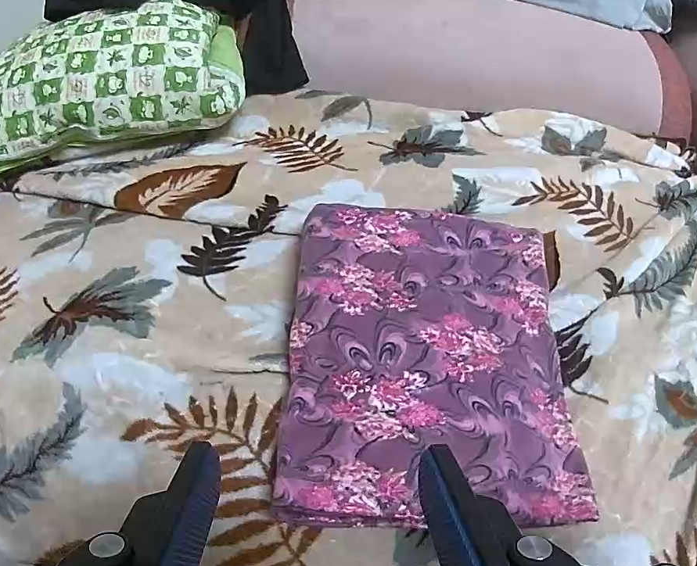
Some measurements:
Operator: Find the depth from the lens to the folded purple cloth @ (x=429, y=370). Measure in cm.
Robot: About 34.3 cm
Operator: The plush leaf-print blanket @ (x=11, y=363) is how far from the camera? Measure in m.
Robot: About 0.369 m
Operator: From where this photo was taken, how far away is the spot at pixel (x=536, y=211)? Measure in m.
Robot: About 0.551 m
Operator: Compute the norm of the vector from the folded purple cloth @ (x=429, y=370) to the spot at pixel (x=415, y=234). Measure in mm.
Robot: About 147 mm
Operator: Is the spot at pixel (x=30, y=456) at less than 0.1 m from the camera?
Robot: No
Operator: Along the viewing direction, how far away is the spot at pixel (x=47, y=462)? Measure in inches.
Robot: About 11.8 in
